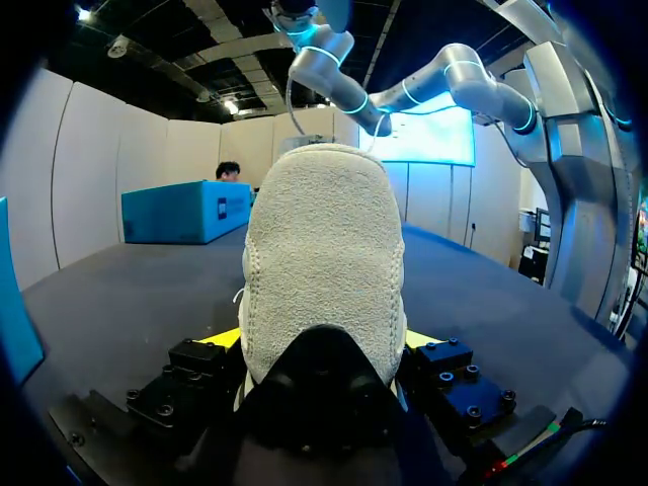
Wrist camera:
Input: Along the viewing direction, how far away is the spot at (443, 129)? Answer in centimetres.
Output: 131.0 centimetres
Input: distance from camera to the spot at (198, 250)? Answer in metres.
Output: 0.380 metres
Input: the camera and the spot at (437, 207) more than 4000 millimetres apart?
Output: no
